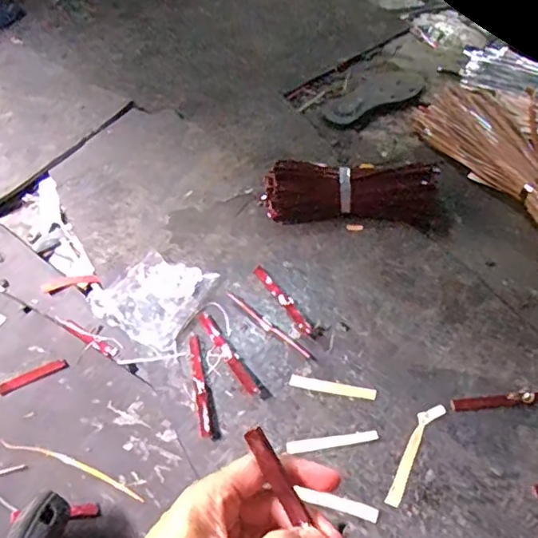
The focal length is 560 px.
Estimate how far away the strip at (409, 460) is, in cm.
60.7
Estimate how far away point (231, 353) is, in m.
0.697
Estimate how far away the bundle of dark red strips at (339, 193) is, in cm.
83.9
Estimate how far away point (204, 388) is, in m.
0.670
